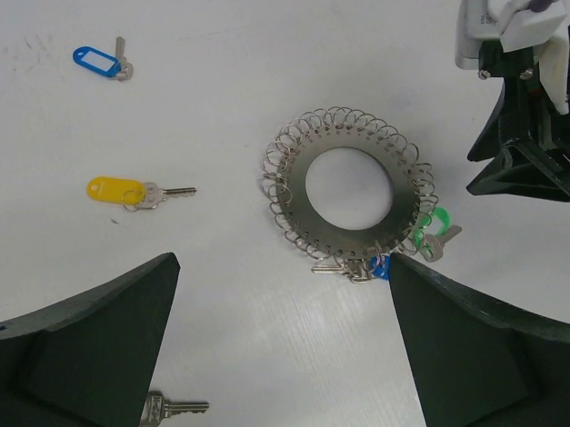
How far into the scene is point (450,30), counting from the camera? (in centimeters)
Answer:
Somewhere near 44.0 centimeters.
Of point (40,412) and point (316,241), which one is farther from the camera?
Answer:
Point (316,241) is further away.
Work out how far point (450,30) is from point (40,412). (in centimeters)
Answer:
The distance is about 52.2 centimeters.
Measure how far point (510,156) and point (316,241) are from each other. (in centimeters)
Answer:
Roughly 16.0 centimeters.
Roughly how far is point (38,201) from point (218,395) in the actual scene? (in centimeters)
Answer:
My estimate is 21.7 centimeters.
